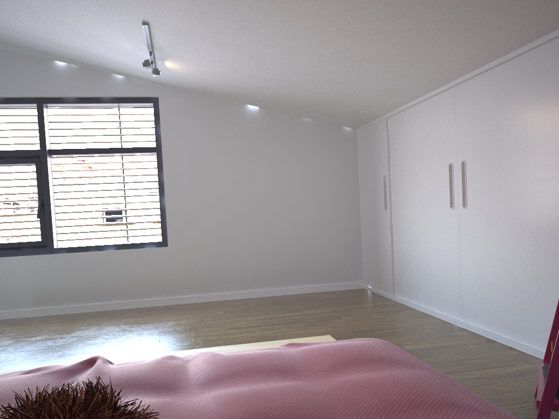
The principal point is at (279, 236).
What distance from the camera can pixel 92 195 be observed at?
4958 millimetres

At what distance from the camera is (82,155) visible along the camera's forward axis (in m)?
4.91

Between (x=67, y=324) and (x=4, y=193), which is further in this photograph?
(x=4, y=193)

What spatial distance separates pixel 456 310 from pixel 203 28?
8.85ft

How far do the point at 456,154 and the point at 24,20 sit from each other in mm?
3407

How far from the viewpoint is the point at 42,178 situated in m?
4.74

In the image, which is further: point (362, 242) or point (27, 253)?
point (362, 242)

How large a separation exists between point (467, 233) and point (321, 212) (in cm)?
206

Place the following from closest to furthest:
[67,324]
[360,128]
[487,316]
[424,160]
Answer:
[487,316], [424,160], [67,324], [360,128]

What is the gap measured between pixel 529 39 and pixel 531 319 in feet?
5.15

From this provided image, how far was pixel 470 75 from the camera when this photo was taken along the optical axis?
3209 millimetres

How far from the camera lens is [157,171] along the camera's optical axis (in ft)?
16.3

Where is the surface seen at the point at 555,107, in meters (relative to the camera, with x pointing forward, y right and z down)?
(2.55, 1.46, -0.68)

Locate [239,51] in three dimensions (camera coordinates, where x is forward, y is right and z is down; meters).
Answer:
(3.55, -0.29, -1.36)

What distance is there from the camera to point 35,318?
4618mm

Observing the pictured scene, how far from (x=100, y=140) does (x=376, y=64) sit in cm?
298

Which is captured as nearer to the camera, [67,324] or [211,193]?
[67,324]

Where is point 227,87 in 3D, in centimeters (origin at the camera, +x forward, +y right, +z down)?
(454, -48, -140)

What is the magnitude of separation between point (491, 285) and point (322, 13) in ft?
6.58

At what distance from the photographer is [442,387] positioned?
121 centimetres

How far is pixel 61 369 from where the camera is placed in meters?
1.47

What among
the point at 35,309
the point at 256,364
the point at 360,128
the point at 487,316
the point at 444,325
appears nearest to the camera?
the point at 256,364

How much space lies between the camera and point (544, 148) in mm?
2644
